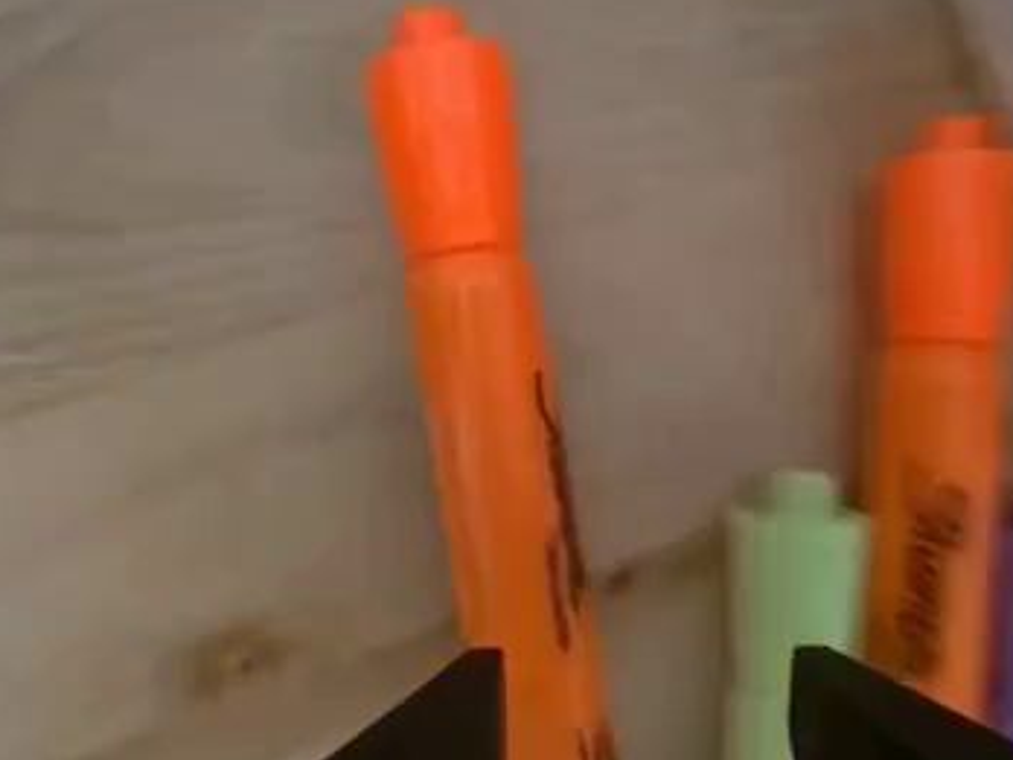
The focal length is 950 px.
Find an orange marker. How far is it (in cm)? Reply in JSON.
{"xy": [438, 80], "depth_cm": 11.1}
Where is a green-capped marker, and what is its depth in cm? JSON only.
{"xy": [793, 534], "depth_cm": 12.4}
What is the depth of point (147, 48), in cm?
12.2
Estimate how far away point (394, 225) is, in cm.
12.8
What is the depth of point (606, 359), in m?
0.134
